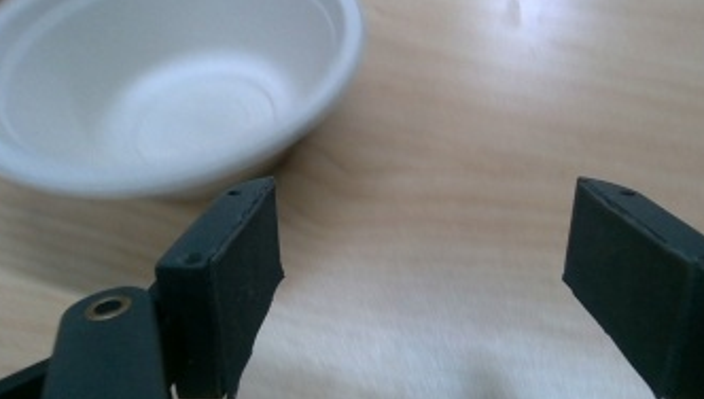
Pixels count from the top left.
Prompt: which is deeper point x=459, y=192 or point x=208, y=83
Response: That would be point x=208, y=83.

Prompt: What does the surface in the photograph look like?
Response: The surface is light brown with a wood-grain appearance.

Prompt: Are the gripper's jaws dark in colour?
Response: Yes, the jaws of the gripper are dark.

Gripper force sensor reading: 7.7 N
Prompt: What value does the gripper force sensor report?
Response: 7.7 N

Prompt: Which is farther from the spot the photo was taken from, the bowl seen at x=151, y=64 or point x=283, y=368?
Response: The bowl seen at x=151, y=64 is the farther one.

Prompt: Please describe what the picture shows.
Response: The picture shows a pale, apparently empty bowl at the upper left of a light wood-grain surface, with the two dark jaws of an open gripper in the foreground.

